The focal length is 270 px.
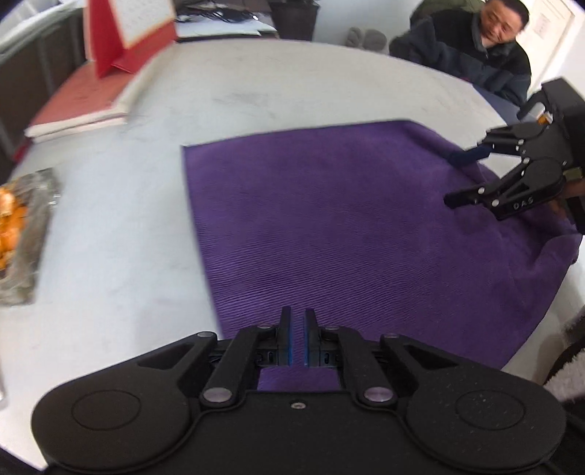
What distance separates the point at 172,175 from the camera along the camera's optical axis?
0.23 metres

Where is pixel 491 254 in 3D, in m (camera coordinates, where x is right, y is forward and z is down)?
(0.206, 0.237, 0.007)

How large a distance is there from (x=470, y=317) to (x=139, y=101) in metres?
0.46

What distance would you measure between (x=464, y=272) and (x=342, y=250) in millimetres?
123

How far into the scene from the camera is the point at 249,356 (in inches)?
3.20

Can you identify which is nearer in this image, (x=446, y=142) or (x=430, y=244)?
(x=430, y=244)

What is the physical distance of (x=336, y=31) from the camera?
144.9 centimetres

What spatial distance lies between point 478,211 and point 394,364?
26.9 cm

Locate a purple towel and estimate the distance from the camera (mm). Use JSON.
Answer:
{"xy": [347, 234], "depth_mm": 222}

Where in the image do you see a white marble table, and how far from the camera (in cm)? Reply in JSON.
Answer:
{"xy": [121, 234], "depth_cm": 19.4}

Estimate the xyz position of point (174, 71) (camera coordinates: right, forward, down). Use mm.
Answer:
(-197, 334, -281)

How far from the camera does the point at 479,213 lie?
264 mm

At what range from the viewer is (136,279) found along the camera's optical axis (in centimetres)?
17.9

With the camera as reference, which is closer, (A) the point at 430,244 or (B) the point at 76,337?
(B) the point at 76,337

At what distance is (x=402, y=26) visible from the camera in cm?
139.9

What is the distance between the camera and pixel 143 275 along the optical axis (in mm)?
181

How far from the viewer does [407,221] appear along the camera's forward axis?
0.780 feet

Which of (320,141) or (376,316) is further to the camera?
(320,141)

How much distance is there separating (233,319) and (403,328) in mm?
124

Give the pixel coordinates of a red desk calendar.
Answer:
(124, 35)
